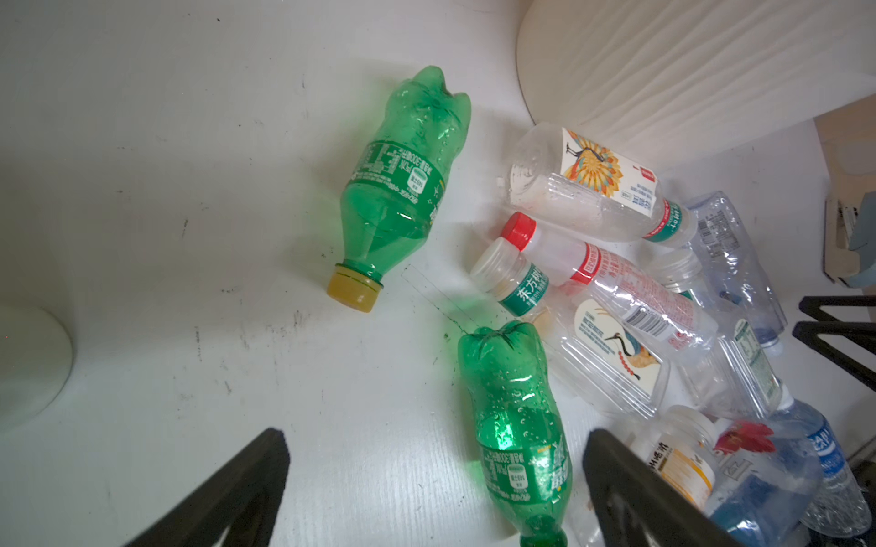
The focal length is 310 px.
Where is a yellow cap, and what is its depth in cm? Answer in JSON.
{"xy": [354, 289], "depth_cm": 18.0}
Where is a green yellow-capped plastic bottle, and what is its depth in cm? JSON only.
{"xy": [393, 192], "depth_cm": 18.0}
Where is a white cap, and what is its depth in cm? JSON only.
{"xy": [673, 266], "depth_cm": 30.3}
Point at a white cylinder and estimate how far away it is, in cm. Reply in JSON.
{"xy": [670, 78], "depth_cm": 20.7}
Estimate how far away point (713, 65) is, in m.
0.190
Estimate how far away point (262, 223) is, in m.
0.205
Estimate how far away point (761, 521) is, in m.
0.259
